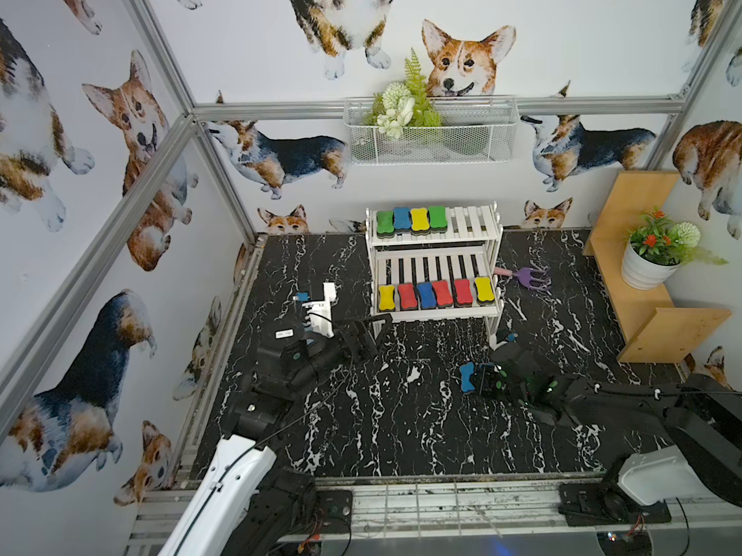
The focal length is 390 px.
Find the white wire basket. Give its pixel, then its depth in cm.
(468, 123), 95.5 cm
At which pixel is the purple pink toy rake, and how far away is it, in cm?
(527, 275), 113.1 cm
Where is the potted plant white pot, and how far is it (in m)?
(657, 246), 0.901 m
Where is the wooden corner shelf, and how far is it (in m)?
(653, 330), 0.831 m
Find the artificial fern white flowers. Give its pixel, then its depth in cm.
(399, 106), 80.6 cm
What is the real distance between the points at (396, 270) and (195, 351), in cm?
53.6
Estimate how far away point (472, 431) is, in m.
0.85
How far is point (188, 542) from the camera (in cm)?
42.2
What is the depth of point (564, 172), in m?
1.12
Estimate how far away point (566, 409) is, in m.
0.62
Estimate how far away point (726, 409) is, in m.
0.47
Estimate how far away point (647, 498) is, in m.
0.61
